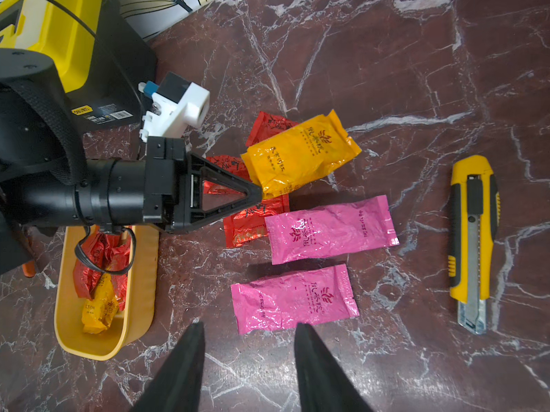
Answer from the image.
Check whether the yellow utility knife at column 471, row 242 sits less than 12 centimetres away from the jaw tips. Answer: No.
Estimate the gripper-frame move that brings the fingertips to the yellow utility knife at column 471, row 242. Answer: It's 21.3 centimetres right, 4.3 centimetres down and 12.2 centimetres forward in the gripper's frame.
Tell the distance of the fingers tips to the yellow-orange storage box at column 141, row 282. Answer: I estimate 31.3 centimetres.
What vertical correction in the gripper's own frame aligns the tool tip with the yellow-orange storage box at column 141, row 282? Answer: The gripper should go 17.2 centimetres down.
